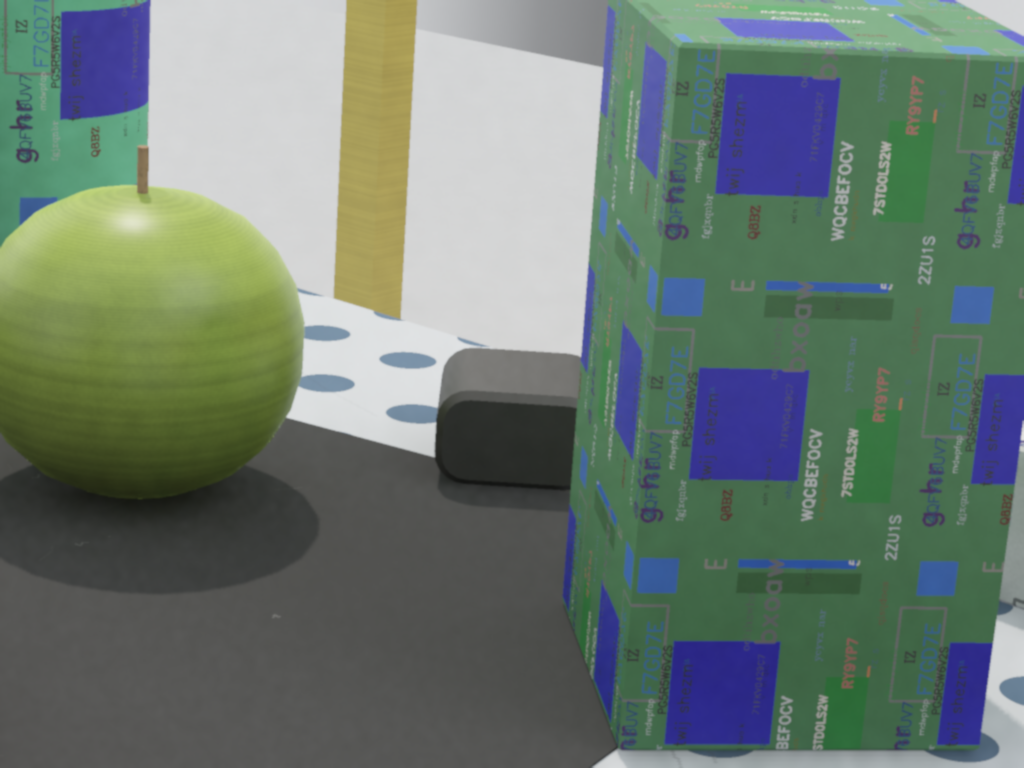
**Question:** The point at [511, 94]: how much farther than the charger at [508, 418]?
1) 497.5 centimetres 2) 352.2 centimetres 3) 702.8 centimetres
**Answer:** 1

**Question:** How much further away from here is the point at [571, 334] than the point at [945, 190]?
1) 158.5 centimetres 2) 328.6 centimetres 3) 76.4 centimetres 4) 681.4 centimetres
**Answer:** 2

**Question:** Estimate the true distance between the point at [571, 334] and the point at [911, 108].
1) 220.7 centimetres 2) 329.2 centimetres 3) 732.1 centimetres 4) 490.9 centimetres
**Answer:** 2

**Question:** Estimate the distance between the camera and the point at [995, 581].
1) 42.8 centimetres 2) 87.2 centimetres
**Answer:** 1

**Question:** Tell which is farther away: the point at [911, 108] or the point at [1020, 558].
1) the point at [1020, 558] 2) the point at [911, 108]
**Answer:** 1

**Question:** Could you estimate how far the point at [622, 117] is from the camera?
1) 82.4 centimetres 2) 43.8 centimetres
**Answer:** 2

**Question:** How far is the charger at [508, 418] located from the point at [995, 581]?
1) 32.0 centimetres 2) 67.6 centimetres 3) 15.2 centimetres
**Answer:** 3

